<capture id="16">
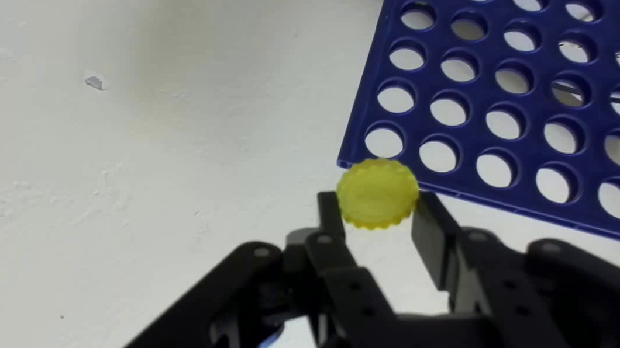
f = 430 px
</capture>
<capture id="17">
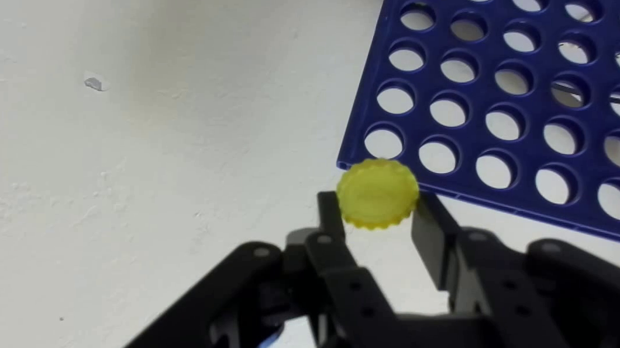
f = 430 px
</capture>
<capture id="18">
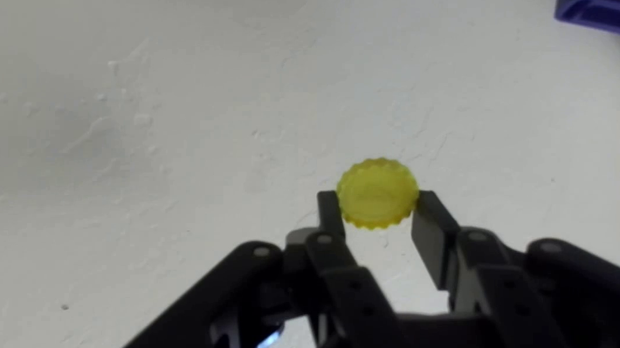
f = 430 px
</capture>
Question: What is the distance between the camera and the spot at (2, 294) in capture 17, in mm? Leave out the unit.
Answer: 297

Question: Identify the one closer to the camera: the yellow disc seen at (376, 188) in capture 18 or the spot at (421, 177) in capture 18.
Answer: yellow disc seen at (376, 188) in capture 18

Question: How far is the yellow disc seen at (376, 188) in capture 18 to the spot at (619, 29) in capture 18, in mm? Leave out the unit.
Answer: 109

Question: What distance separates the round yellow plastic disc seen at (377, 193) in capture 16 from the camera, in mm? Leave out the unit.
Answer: 159

